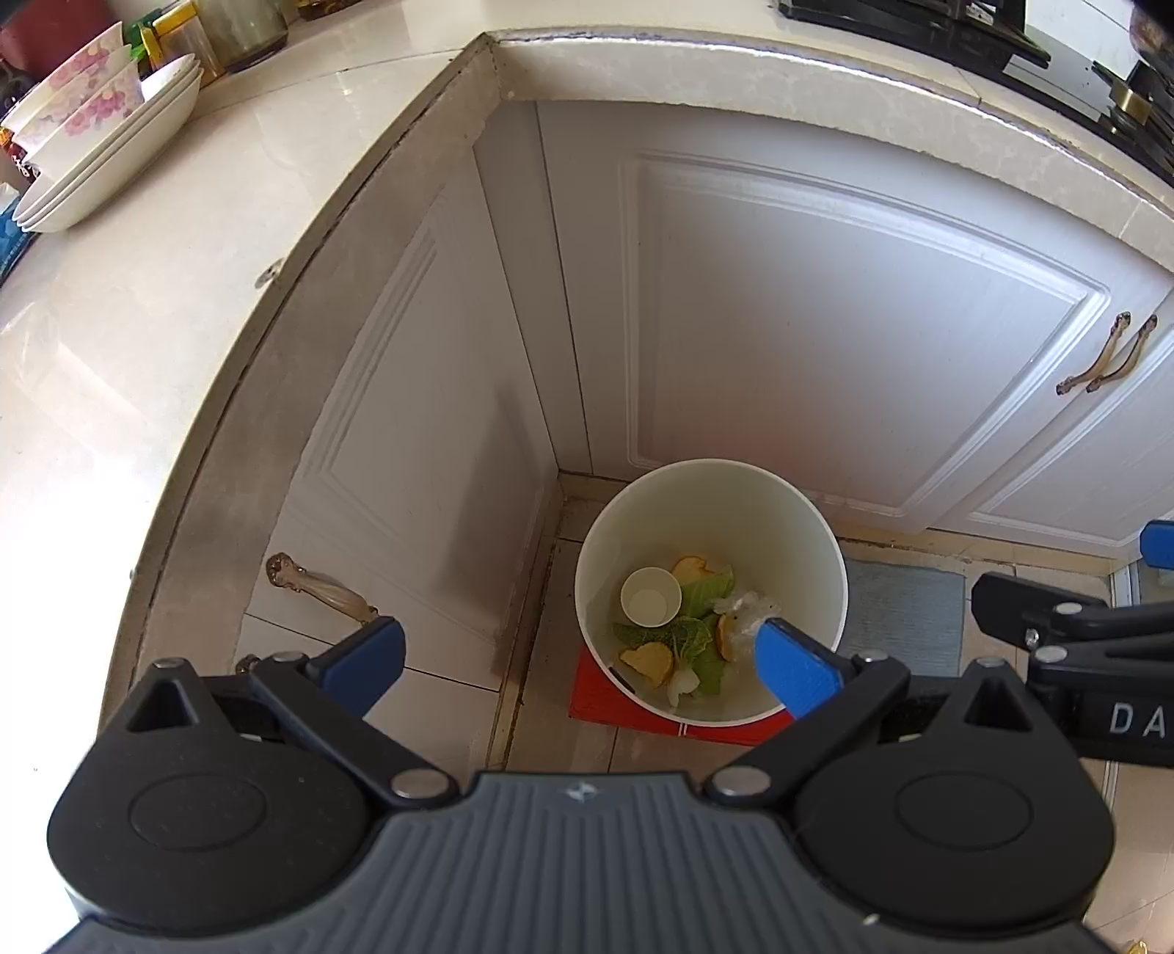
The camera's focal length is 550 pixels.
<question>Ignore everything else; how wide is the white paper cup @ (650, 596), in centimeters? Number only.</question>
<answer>7.3</answer>
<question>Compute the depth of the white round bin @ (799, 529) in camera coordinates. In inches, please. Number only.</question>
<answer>20.0</answer>
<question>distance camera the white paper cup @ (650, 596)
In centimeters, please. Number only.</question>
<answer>64.3</answer>
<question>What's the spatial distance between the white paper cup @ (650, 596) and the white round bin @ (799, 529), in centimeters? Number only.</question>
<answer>20.8</answer>
